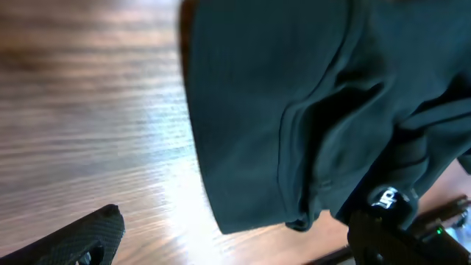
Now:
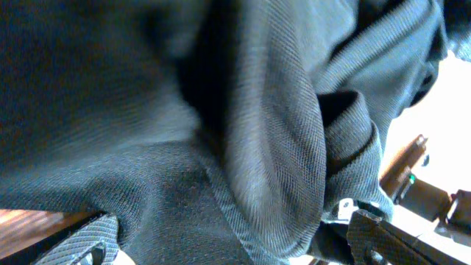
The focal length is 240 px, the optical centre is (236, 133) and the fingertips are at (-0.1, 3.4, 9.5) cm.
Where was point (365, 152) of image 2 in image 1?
[414, 165]
